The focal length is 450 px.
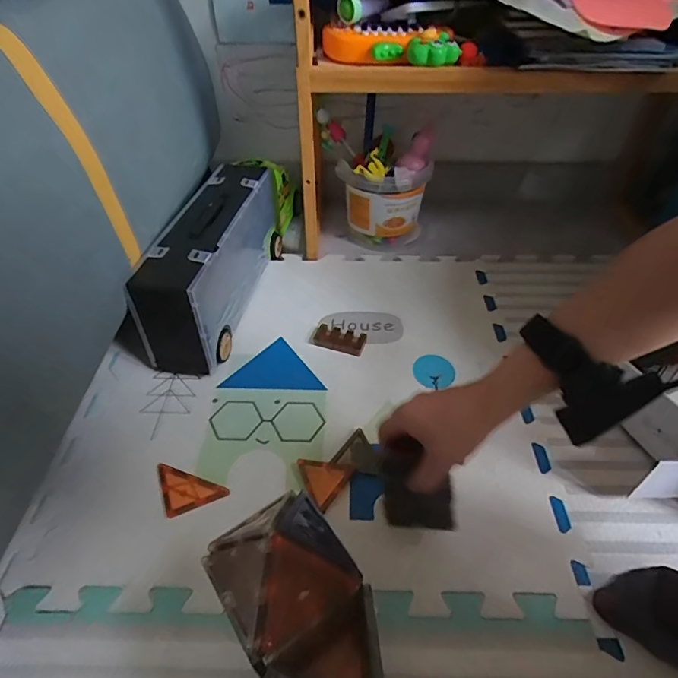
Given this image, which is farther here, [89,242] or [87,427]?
[87,427]

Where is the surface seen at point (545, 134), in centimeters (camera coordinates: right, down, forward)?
(42.0, -41.6, 91.5)

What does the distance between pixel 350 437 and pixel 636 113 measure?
0.835 m

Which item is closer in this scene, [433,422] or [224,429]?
[433,422]

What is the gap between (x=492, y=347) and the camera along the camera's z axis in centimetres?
68.9

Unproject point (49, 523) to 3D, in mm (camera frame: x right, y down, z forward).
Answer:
(-317, 202, 493)

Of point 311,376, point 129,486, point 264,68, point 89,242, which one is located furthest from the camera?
point 264,68

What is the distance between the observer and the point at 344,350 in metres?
0.672

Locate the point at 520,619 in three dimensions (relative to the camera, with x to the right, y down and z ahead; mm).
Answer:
(174, 269, 432)

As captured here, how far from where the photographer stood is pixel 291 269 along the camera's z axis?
81.6 cm

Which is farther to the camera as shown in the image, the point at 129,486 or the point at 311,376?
the point at 311,376

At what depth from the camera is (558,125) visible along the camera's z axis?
88.5cm

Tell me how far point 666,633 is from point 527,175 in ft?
2.914

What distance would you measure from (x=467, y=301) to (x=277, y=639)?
593 millimetres

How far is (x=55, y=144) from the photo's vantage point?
42.9 centimetres

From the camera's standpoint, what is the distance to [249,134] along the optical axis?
36.12 inches

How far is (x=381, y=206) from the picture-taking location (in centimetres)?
81.3

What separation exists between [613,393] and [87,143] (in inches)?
21.24

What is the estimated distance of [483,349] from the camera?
0.692 m

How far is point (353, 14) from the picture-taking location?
2.058 ft

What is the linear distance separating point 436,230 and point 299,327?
1.520 ft

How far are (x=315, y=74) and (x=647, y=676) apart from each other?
2.516ft

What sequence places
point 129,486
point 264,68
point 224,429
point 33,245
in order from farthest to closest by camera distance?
1. point 264,68
2. point 224,429
3. point 129,486
4. point 33,245
